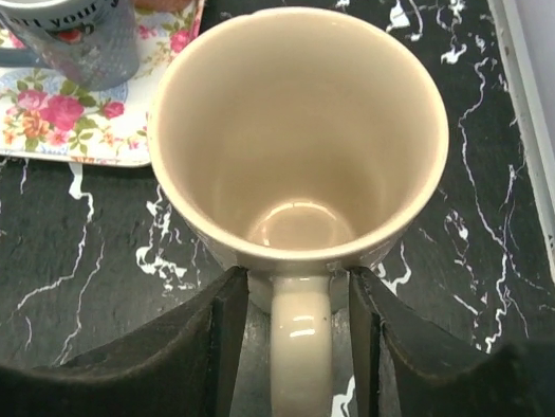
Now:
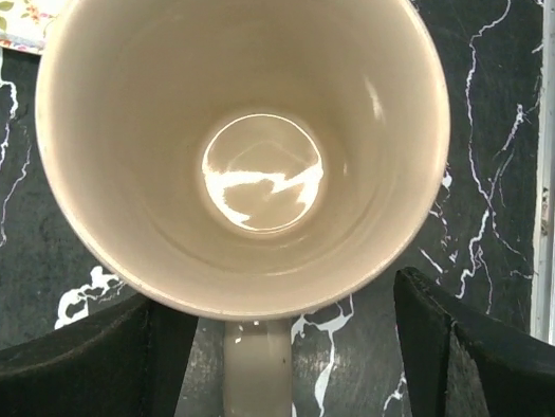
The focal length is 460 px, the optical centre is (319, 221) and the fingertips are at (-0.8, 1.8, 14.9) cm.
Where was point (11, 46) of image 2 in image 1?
[94, 161]
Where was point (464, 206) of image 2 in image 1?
[484, 253]
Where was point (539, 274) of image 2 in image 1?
out of view
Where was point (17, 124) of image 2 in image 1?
[93, 226]
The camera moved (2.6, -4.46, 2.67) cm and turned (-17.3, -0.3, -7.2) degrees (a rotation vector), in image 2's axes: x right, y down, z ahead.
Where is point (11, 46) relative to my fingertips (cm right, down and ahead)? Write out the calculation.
In image 1: (94, 161)
Lens distortion: small
With the camera's turn undone = (94, 161) rotated by (17.3, 0.3, 7.2) degrees = (94, -22)
Shift in x = 94 - 11 = 83 px
Pixels from centre = 94 - 319 = -225 px
Depth = (focal length * move right - pixels from centre * move ahead) / shift = (460 * 2.6 - (-225) * 2.67) / 83 = (1196 - (-600.75)) / 83 = 1796.75 / 83 = 21.6 cm
Right of the camera: about -14.7 cm
Down from the camera: about -8.4 cm
Offset = (right, down, depth) - fingertips = (-14.7, -8.4, 21.6) - (-0.8, 1.8, 14.9) = (-13.9, -10.2, 6.7) cm
Between the fingers? no
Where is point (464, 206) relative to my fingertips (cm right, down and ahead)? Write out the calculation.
In image 1: (484, 253)
Lens distortion: small
With the camera's turn undone = (484, 253) rotated by (17.3, 0.3, 7.2) degrees = (493, 134)
Shift in y = 134 - 206 = -72 px
Pixels from centre = 134 - 221 = -87 px
Depth = (focal length * move down - pixels from centre * move ahead) / shift = (460 * (-4.46) - (-87) * 2.67) / (-72) = (-2051.6 - (-232.29)) / (-72) = -1819.31 / (-72) = 25.3 cm
Right of the camera = (x - centre x) * depth / focal length = (464 - 319) * 25.3 / 460 = 8.0 cm
Down from the camera = (y - centre y) * depth / focal length = (206 - 221) * 25.3 / 460 = -0.8 cm
Offset = (right, down, depth) - fingertips = (8.0, -0.8, 25.3) - (-0.8, 1.8, 14.9) = (8.8, -2.6, 10.4) cm
Between the fingers? no
